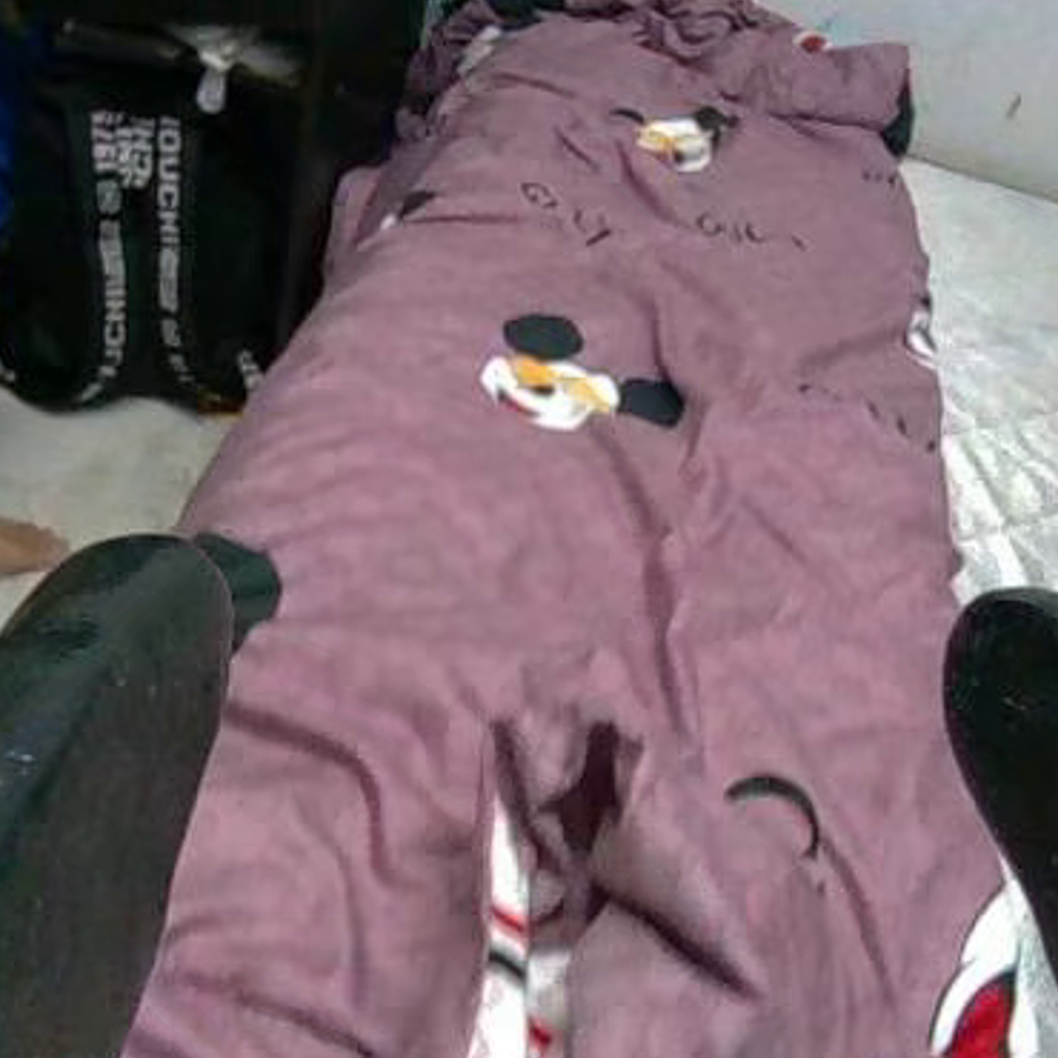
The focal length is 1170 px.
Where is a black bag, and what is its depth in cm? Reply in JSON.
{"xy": [138, 255], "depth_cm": 118.1}
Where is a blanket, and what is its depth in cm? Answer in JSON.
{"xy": [570, 507], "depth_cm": 63.6}
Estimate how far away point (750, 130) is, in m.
1.136
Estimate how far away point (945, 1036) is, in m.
0.431
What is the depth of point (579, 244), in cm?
89.2
